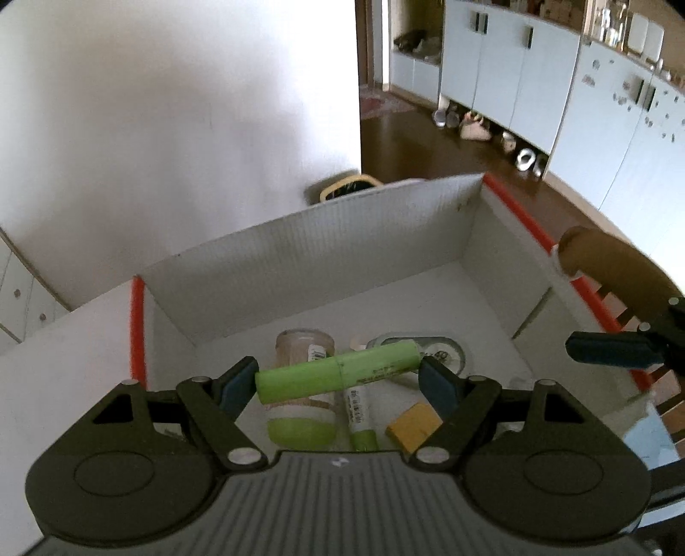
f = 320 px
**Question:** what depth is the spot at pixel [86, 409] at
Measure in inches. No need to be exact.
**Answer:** 9 in or so.

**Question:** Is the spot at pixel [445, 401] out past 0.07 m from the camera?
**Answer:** Yes

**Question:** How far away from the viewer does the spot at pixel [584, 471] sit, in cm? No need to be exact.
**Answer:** 4 cm.

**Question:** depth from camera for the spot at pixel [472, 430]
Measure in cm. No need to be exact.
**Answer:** Close to 7 cm.

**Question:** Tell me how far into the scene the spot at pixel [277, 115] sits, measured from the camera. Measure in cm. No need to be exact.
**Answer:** The spot at pixel [277, 115] sits about 85 cm away.

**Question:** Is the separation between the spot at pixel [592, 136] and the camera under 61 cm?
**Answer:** No

